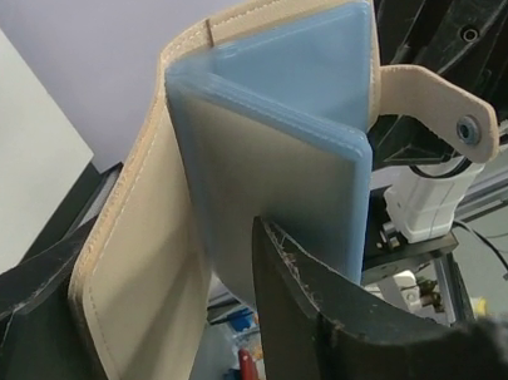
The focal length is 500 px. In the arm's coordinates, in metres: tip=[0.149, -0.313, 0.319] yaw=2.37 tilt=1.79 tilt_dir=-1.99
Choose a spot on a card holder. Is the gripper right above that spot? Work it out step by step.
Card holder: at (270, 107)
Spot straight below the gripper: (185, 225)
Gap right in the image: about -0.025 m, ignoring height (the point only appears right of the landing spot because of the viewpoint)
Gap up in the image: about -0.013 m, ignoring height (the point only appears above the landing spot because of the viewpoint)
Image right, in the arm's axes = (cos(yaw), sin(yaw)) = (cos(2.37), sin(2.37)) = (-0.717, 0.697)
Image up, in the arm's axes = (-sin(yaw), cos(yaw)) = (-0.697, -0.717)
Move = gap right * image right + gap up * image up = -0.025 * (-0.717, 0.697) + (-0.013) * (-0.697, -0.717) = (0.027, -0.008) m
Goal = tip + move = (0.149, -0.313) + (0.027, -0.008) = (0.176, -0.321) m
Length of the move = sqrt(0.027^2 + (-0.008)^2) = 0.028 m
Lined up (within 0.02 m)? 0.028 >= 0.02, so no
